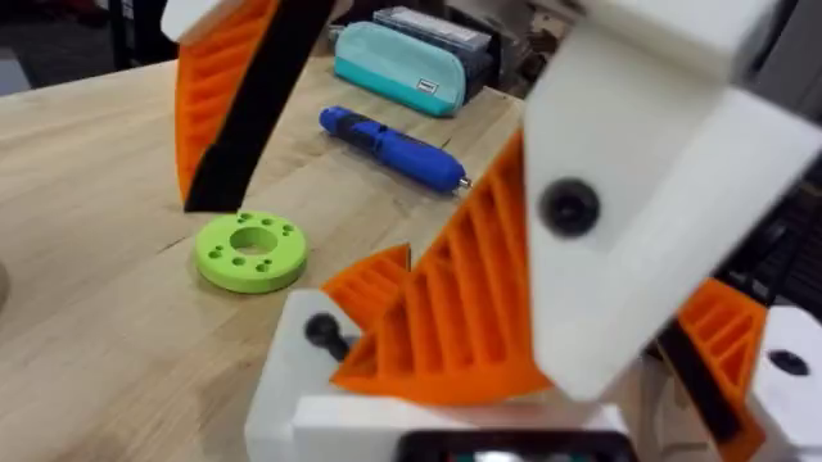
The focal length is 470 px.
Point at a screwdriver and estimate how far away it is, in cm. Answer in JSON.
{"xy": [391, 139], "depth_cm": 55.6}
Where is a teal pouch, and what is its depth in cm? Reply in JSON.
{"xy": [400, 64], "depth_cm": 73.2}
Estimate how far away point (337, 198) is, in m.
0.493
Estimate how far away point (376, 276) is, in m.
0.190
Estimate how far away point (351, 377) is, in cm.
12.5
